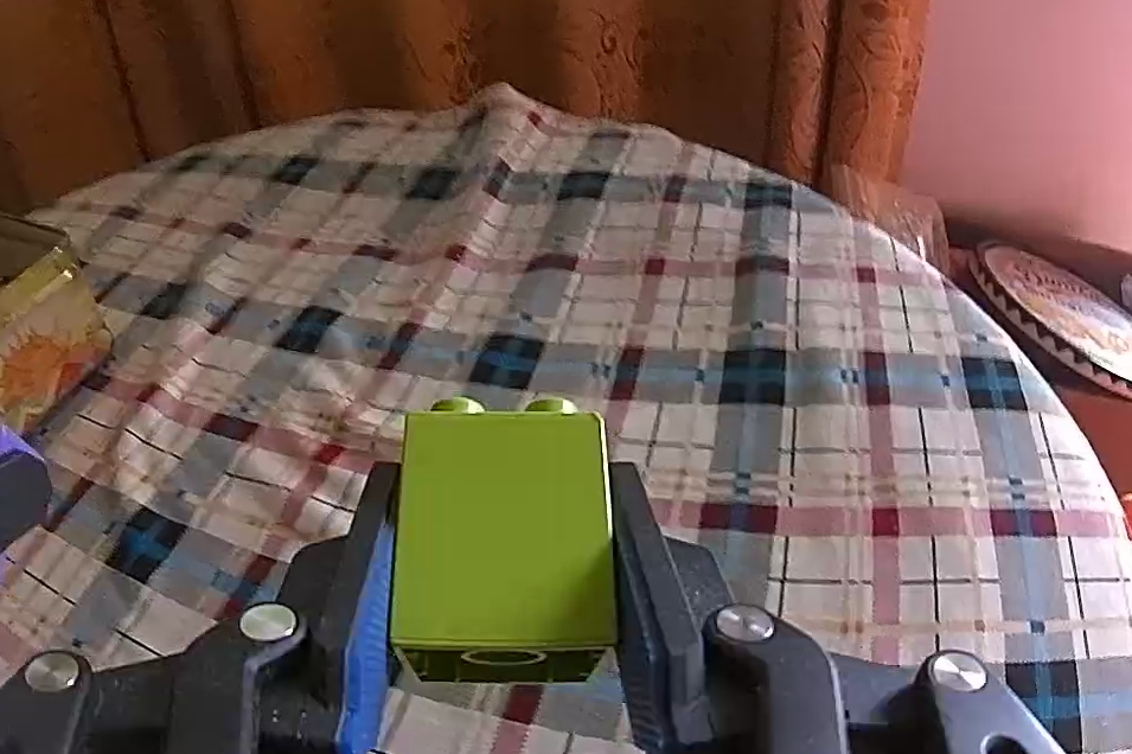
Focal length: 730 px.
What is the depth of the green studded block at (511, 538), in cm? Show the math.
Real size ≈ 3.0 cm
Endpoints: (396, 533), (610, 544)
Size in the image = √((610 - 396)² + (544 - 533)²) = 214 px
Distance = focal length × real size / size in the image = 730 × 3.0 / 214 = 10.2 cm
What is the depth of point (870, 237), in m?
0.26
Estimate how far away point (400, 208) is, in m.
0.33
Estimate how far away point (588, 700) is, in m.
0.14
